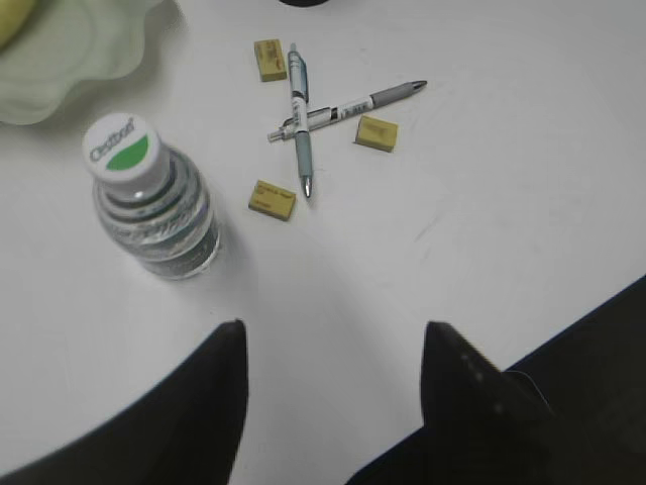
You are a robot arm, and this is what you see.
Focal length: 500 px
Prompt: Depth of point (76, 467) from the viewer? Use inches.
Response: approx. 2.5 in

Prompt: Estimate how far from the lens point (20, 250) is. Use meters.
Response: approx. 0.357 m

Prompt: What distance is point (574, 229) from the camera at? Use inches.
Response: approx. 16.3 in

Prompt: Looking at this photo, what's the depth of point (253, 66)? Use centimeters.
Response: approx. 42.0 cm

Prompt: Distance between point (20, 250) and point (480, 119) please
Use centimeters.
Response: approx. 37.6 cm

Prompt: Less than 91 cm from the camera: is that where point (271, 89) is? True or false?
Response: true

